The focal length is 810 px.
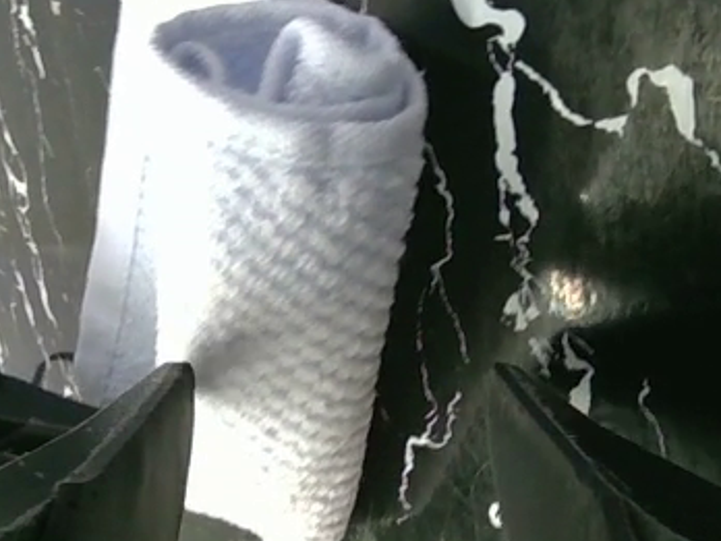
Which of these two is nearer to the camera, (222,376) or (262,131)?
(262,131)

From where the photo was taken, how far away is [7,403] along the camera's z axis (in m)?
0.215

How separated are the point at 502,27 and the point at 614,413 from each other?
0.224 feet

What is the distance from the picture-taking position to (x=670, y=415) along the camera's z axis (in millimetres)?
132

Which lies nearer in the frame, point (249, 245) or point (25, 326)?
point (249, 245)

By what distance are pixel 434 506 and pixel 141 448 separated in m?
0.098

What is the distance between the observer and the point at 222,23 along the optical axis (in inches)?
5.81

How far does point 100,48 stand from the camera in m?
0.254

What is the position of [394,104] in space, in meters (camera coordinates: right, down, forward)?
(0.006, -0.029, 0.142)

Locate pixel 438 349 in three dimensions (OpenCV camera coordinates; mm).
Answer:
(16, 17, 171)

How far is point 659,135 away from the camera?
0.391 ft

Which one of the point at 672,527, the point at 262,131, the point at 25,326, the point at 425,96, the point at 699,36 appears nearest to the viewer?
the point at 672,527

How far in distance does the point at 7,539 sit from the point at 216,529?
127 millimetres

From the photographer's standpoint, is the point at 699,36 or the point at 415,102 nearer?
the point at 699,36

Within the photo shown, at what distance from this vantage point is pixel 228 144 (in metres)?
0.133

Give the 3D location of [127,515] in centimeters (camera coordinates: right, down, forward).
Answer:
(-3.0, 3.1, 10.3)

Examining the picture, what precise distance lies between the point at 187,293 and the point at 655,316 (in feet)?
0.273

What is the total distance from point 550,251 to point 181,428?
0.229ft

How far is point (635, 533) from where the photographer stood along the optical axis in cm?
7.6

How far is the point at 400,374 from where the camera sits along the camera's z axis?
18.4 centimetres

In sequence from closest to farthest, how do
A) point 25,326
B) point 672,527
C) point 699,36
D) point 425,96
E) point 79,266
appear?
point 672,527 < point 699,36 < point 425,96 < point 79,266 < point 25,326

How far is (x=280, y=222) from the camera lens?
141 millimetres

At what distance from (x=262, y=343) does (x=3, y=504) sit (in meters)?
0.074
